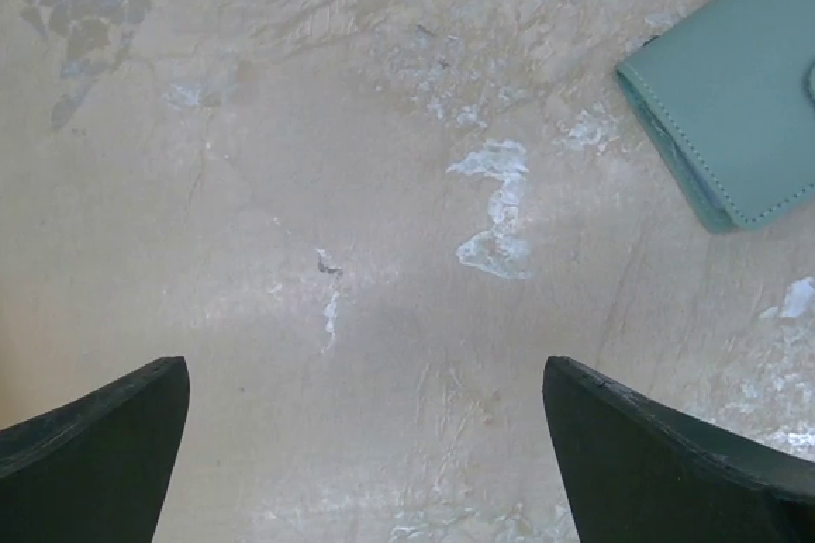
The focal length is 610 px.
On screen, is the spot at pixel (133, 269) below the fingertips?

no

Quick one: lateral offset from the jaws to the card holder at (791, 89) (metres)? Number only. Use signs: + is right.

0.145

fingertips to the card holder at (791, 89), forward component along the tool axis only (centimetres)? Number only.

10.3

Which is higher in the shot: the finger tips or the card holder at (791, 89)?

the card holder at (791, 89)

